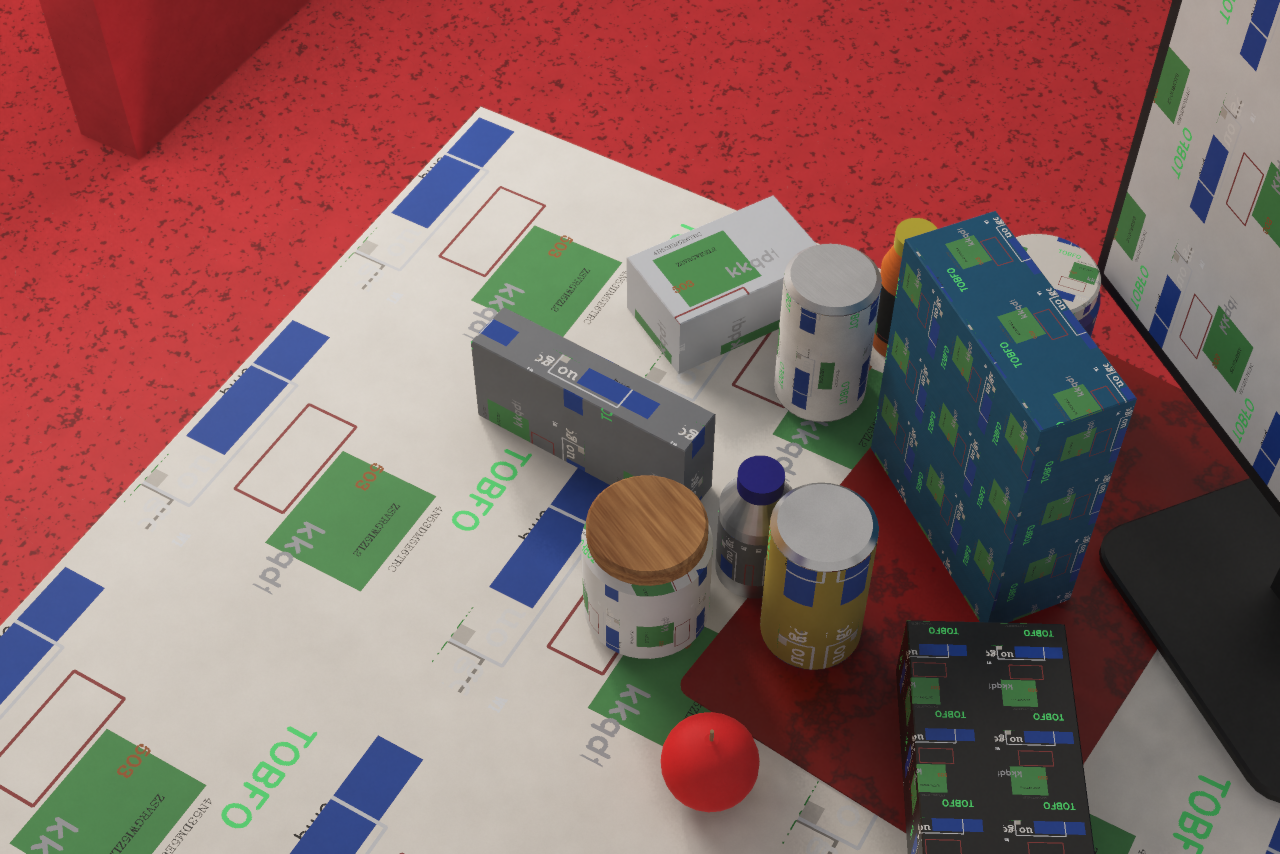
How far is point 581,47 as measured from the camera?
2.735 m

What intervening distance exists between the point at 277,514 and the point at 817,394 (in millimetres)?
383

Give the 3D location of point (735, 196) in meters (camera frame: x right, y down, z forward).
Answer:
(0.130, -0.313, 2.546)

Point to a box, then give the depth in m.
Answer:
(715, 283), 1.346 m

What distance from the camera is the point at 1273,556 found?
125.4cm

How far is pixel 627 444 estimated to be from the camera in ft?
4.113

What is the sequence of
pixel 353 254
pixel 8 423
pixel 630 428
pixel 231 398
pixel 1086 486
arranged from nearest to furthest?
pixel 1086 486 < pixel 630 428 < pixel 231 398 < pixel 353 254 < pixel 8 423

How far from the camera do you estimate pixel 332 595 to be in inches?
49.11

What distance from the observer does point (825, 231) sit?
98.66 inches

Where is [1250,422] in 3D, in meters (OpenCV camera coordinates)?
(0.385, -0.003, 1.182)

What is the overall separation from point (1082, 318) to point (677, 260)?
0.291m

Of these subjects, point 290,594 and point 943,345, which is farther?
point 290,594

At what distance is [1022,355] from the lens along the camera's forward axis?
3.596 ft

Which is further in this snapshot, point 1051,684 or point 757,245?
point 757,245

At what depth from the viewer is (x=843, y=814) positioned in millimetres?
1149

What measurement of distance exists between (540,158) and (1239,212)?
58.9cm

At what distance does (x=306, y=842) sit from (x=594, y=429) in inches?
12.97

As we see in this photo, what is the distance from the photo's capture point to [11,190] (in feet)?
8.368
